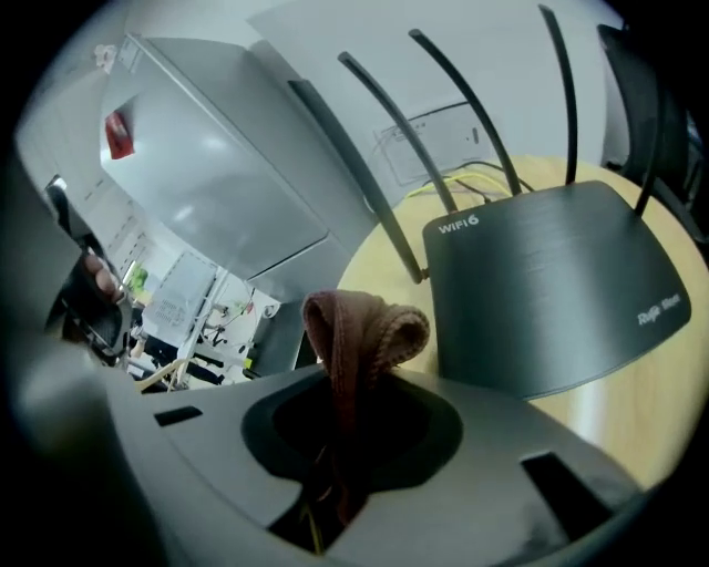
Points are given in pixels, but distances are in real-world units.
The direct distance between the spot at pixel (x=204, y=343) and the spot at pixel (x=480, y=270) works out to 123.5 cm.
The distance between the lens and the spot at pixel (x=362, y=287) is 24.0 cm.
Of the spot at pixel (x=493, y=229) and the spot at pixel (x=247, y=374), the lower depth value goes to the spot at pixel (x=493, y=229).
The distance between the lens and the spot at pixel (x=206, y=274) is 81.8 cm.
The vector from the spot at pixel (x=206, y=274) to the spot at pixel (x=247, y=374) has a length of 65.0 cm.
